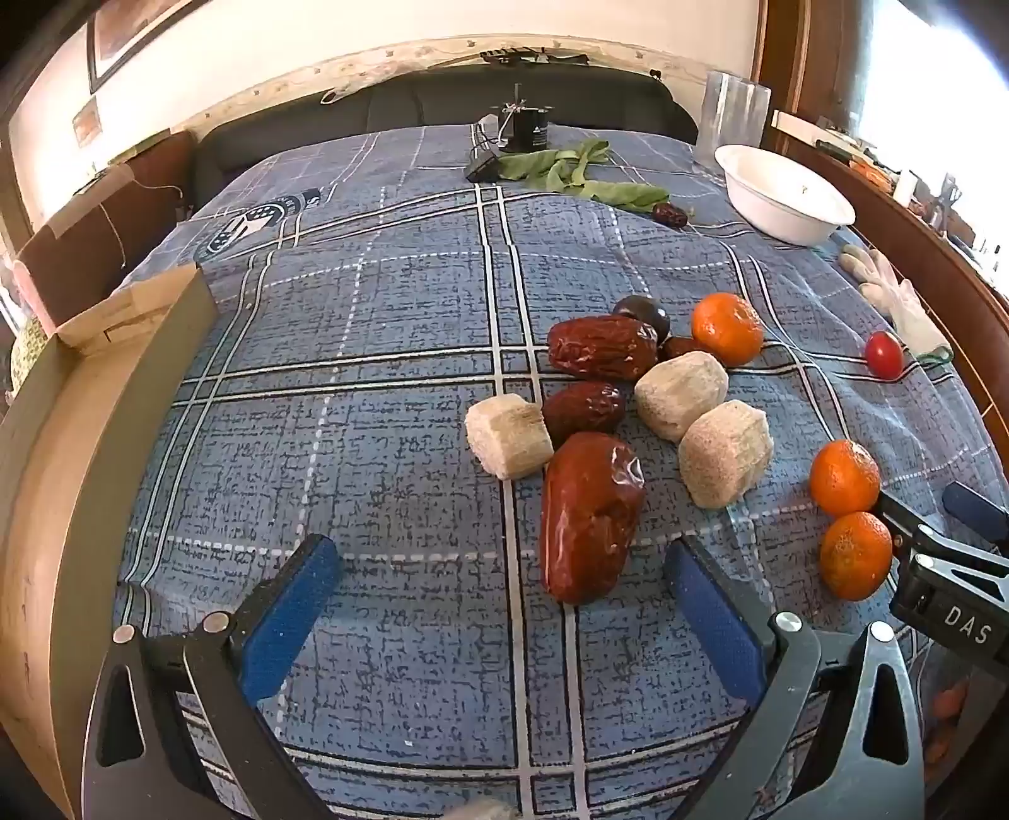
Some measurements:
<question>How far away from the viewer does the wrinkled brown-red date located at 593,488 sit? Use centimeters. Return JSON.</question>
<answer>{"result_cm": 9.5}</answer>
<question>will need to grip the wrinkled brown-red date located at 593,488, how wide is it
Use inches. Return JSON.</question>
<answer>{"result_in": 1.0}</answer>
